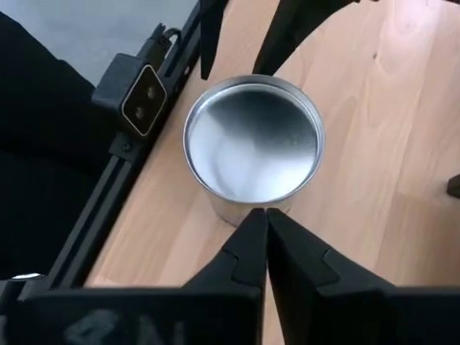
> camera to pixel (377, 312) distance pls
about 3.9cm
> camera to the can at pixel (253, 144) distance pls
about 15.1cm
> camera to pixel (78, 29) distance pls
about 130.6cm
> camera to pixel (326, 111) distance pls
about 25.7cm
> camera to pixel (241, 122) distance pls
about 15.3cm
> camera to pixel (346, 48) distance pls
about 27.4cm
